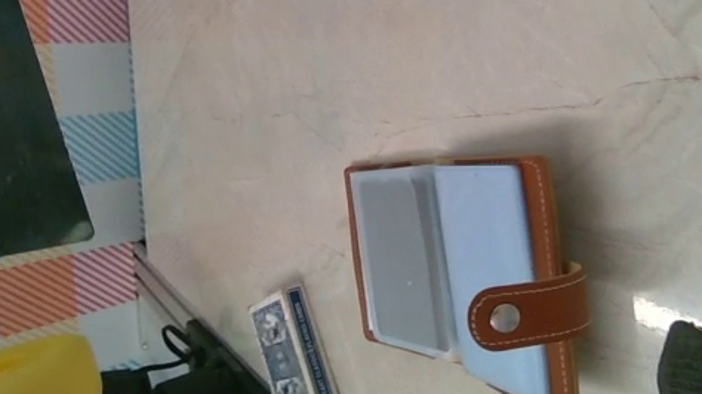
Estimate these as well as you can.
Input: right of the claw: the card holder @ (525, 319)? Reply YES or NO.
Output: YES
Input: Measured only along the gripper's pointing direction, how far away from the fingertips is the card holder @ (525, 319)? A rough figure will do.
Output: 8 centimetres
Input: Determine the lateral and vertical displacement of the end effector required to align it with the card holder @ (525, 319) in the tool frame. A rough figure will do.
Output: right 5 centimetres, down 6 centimetres
